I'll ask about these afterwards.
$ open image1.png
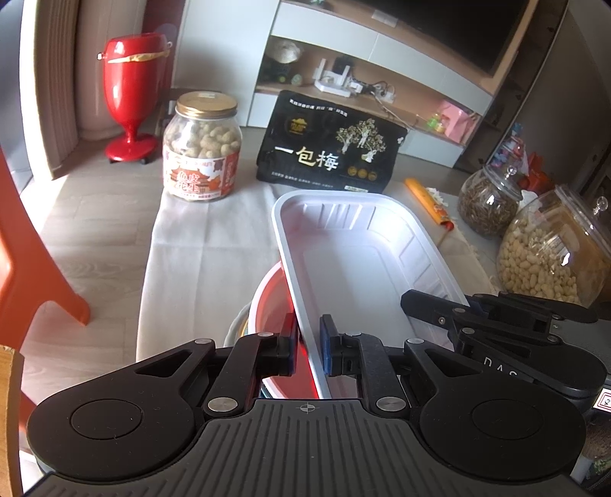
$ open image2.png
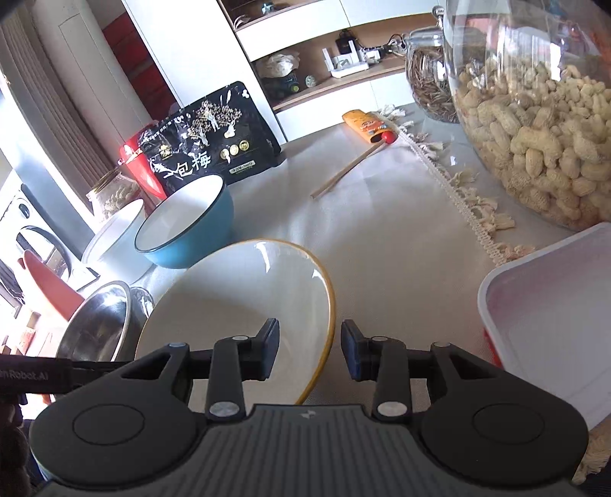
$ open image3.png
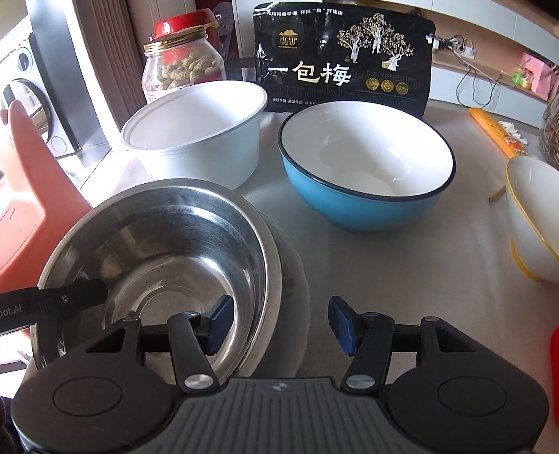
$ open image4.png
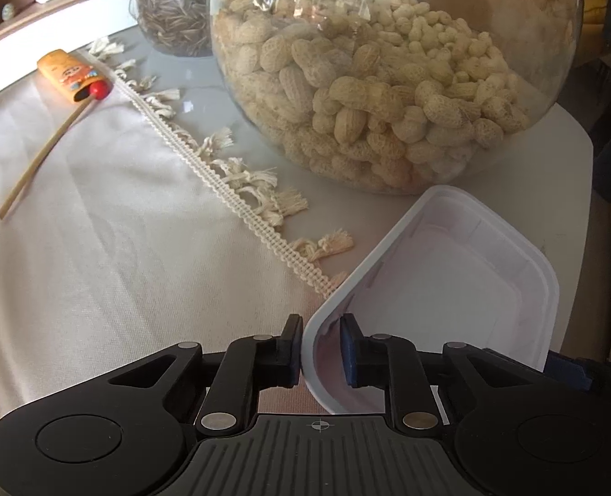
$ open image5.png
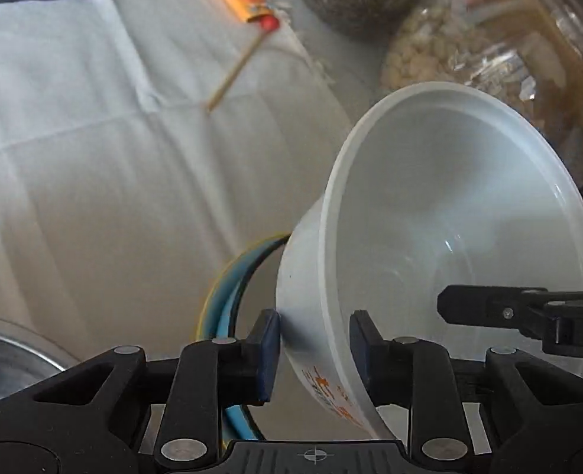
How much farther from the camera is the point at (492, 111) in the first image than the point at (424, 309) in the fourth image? 1651 millimeters
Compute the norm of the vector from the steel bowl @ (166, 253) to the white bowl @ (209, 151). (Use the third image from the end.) 85 millimeters
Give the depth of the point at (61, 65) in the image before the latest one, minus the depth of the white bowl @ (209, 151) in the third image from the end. 63 millimeters
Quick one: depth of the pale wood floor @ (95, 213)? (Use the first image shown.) 799 millimeters
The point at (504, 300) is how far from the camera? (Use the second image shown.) 167 millimeters
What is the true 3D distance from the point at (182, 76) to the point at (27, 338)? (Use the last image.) 254 millimeters
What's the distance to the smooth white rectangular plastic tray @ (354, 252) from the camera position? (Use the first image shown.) 210 millimeters
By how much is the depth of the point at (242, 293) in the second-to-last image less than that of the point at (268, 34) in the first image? 922 millimeters
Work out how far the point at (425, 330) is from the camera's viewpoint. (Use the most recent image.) 180 millimeters
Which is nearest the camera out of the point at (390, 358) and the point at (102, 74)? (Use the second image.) the point at (390, 358)
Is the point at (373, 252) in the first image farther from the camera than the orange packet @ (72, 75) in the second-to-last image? no
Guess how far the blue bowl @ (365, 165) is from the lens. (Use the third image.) 259 millimeters
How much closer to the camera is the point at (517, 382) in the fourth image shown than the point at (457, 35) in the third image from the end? 1106 millimeters
